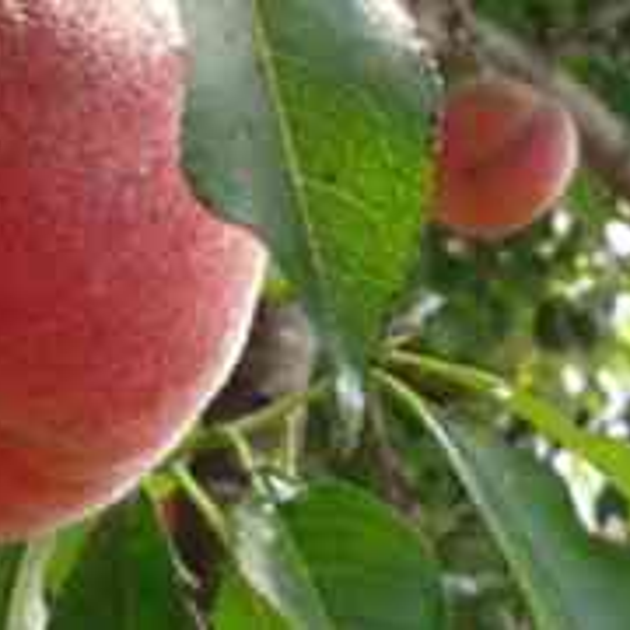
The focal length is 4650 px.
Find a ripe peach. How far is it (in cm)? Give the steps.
Location: (502, 159)
Opposite edges: (470, 236), (530, 89)
Apparent span = √((530 - 470)² + (236 - 89)²) = 159 px
True span ≈ 6.3 cm
Distance from the camera = focal length · true span / apparent span = 4650 · 6.3 / 159 = 184.2 cm
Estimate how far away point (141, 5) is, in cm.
83.8
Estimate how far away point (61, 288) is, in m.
0.809
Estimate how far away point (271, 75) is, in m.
0.775
